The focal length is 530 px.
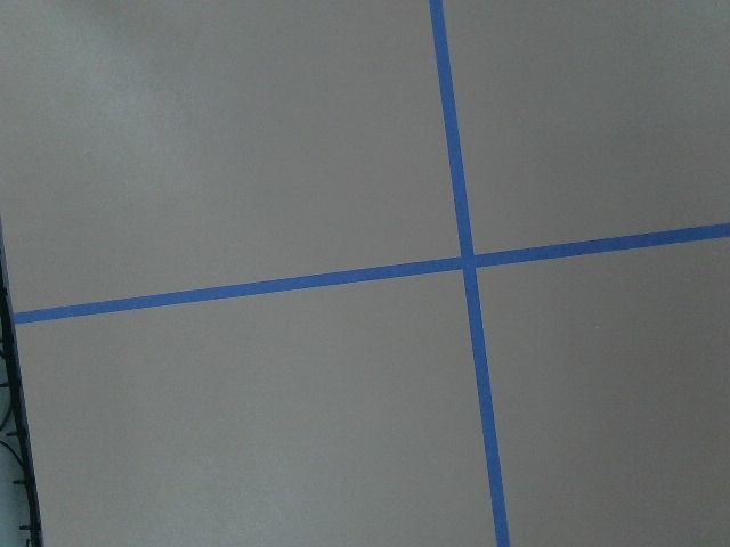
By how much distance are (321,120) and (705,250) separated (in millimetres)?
308

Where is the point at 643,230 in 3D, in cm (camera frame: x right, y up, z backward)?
(20.8, 3.4, -39.6)

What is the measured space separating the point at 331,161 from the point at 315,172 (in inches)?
0.62

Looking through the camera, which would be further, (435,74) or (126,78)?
(126,78)

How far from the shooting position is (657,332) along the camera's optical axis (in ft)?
1.299

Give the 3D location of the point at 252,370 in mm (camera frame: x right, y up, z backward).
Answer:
(-93, -78, -438)

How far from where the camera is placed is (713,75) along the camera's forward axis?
38.7 cm

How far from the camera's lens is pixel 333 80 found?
0.424 m

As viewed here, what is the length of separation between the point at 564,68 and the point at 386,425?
0.308 meters

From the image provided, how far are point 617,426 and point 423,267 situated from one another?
190mm

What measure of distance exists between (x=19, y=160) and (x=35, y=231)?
0.065 metres

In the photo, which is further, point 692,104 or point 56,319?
point 56,319

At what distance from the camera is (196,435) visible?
44.5 centimetres

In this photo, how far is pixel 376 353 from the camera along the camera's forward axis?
1.392ft

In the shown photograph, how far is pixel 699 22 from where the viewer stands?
0.387m

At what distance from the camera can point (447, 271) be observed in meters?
0.416

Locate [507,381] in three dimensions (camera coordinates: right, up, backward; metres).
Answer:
(0.110, -0.081, -0.411)

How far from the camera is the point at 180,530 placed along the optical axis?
1.471 feet

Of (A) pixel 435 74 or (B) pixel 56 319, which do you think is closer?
(A) pixel 435 74

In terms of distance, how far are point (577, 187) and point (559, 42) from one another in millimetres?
110

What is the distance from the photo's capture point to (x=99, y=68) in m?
0.450
